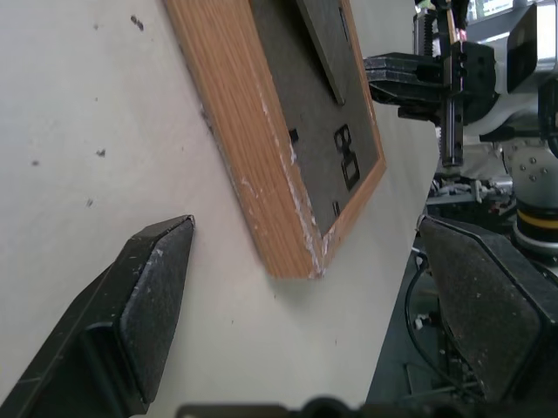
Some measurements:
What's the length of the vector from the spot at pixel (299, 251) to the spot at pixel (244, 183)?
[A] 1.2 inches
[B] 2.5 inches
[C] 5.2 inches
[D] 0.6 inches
A
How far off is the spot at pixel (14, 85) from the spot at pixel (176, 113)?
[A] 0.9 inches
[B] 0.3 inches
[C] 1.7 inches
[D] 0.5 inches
C
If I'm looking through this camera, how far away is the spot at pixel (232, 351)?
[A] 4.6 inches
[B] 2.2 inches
A
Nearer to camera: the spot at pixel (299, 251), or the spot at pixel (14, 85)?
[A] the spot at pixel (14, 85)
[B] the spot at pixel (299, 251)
A
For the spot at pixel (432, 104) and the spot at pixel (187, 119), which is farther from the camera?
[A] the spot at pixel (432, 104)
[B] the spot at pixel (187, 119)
A
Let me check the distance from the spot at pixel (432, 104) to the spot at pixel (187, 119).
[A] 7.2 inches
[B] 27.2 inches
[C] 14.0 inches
A
